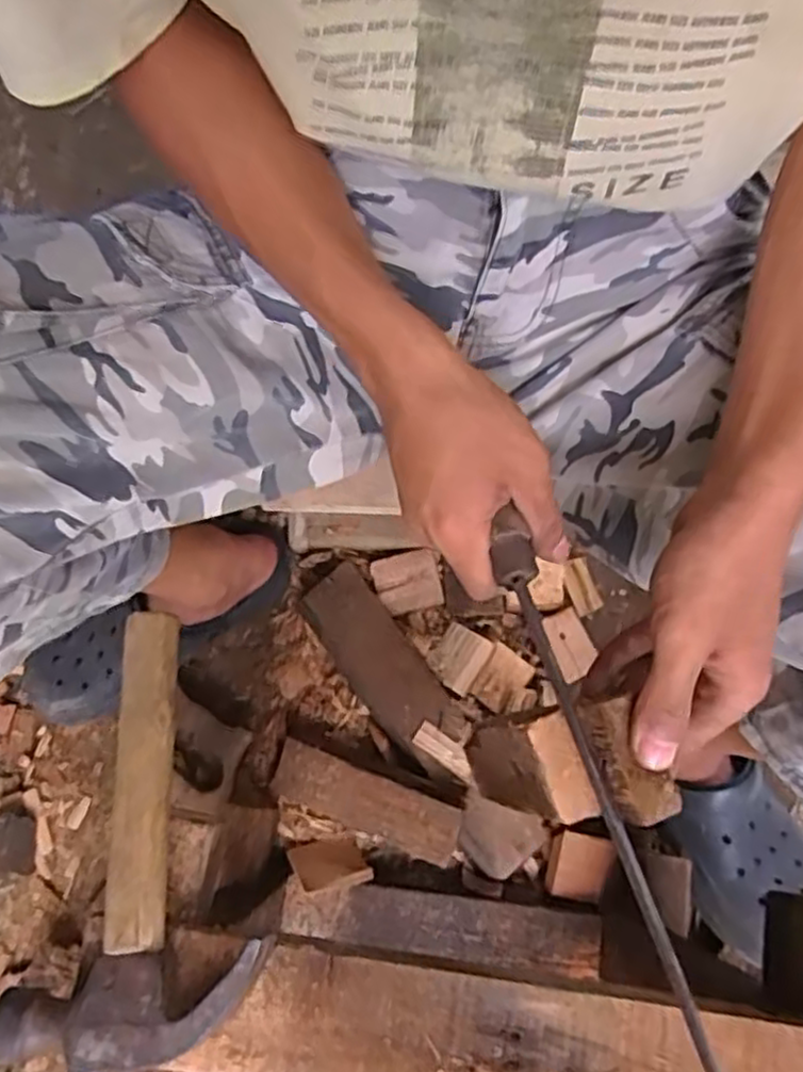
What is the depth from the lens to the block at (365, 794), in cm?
69.2
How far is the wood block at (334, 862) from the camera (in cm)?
69.0
